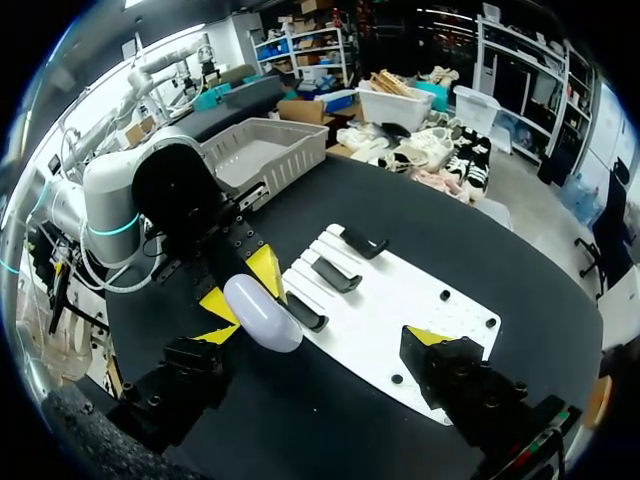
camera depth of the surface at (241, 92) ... 93.8 cm
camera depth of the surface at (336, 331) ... 24.0 cm
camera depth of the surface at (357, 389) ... 20.2 cm
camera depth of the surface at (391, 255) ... 28.6 cm
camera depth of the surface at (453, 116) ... 94.5 cm
